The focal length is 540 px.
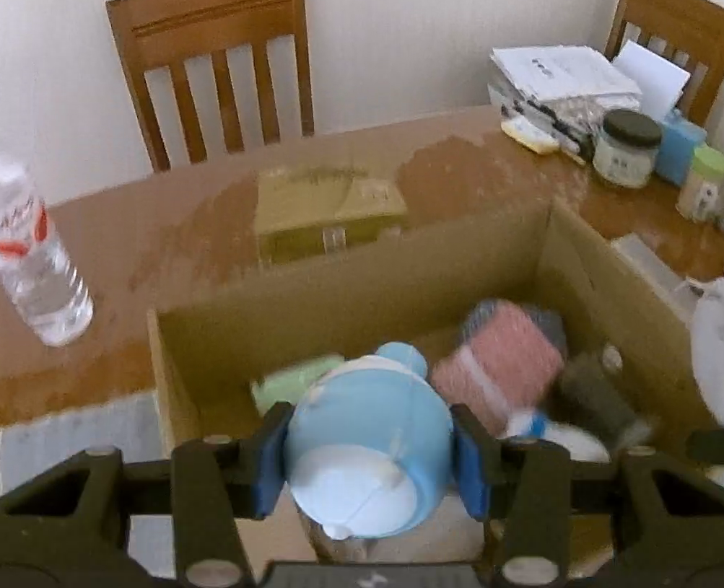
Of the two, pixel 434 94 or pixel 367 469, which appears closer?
pixel 367 469

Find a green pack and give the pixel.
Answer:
(299, 384)

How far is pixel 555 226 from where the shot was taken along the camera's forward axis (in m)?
0.374

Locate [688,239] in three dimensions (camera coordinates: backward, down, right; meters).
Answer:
(-0.505, -0.059, 0.354)

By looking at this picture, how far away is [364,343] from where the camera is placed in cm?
38.7

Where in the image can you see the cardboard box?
(350,283)

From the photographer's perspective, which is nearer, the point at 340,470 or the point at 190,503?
the point at 190,503

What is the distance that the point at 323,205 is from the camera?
441 millimetres

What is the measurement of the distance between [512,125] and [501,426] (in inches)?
17.85

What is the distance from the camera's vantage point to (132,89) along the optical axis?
90.1 cm

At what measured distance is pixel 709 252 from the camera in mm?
490

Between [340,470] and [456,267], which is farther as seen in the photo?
[456,267]

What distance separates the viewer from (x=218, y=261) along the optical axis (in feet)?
1.602

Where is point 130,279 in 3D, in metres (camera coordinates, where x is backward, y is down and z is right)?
(-0.473, -0.013, -0.218)

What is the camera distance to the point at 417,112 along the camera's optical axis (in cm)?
127.8

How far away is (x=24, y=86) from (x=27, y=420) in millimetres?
826

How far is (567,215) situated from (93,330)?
39.6cm

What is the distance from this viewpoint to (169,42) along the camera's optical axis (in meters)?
0.891

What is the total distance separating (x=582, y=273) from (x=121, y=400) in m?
0.352
